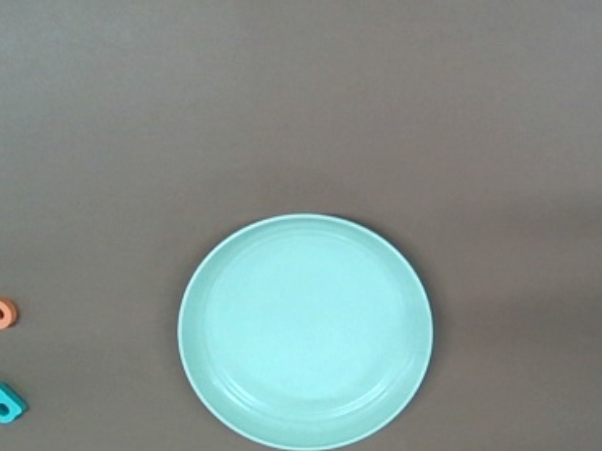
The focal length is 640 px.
Input: Before the grasp: does the blue plate at (309, 332) fit within a 30cm grip aperture? Answer yes or no.
Output: Yes
Input: Estimate depth: the blue plate at (309, 332). Report lengths in cm.
Output: 52.0cm
